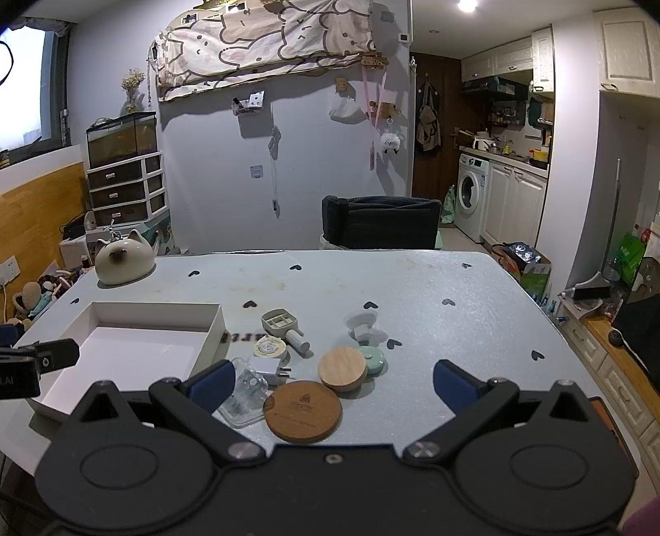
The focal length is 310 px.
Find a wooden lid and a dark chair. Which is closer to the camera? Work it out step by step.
Wooden lid: pixel (342, 368), depth ≈ 40.6 cm
Dark chair: pixel (380, 223), depth ≈ 91.2 cm
Comparison: 40.6 < 91.2
Closer: wooden lid
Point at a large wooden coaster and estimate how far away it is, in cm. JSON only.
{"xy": [303, 411], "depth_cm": 35.9}
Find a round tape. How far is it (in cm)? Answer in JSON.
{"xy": [270, 347], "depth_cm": 45.1}
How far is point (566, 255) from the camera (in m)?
1.459
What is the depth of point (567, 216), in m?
1.419
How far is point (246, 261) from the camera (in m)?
0.752
